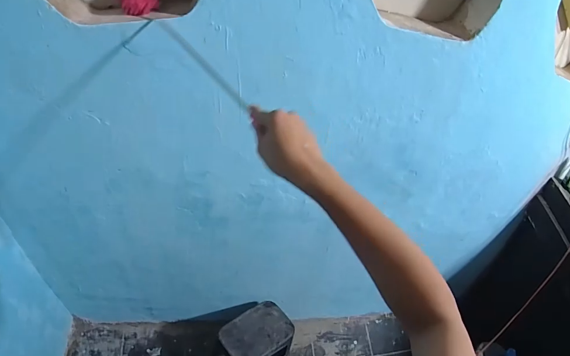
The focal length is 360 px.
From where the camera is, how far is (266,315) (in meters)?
1.32

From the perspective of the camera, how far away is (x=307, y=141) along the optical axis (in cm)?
43.7

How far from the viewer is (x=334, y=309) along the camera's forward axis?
1.59 m

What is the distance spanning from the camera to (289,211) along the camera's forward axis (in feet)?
3.63

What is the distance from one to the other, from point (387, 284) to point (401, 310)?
0.114 feet

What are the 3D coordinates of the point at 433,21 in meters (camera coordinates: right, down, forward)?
(0.435, -0.429, 0.872)

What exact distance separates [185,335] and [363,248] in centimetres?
136.0

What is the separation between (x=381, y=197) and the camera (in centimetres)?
111.5

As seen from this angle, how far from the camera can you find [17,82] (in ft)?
2.12

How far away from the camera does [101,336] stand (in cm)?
135.9

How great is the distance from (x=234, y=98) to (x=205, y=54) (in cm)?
12.5

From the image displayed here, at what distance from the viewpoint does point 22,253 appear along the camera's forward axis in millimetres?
1007

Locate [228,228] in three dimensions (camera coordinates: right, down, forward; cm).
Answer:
(-17.8, 16.0, 111.6)

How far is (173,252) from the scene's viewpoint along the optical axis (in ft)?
3.77

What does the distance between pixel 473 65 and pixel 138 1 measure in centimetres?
80.6

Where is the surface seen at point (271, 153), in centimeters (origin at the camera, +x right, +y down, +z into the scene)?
(-1.6, -3.0, 44.0)
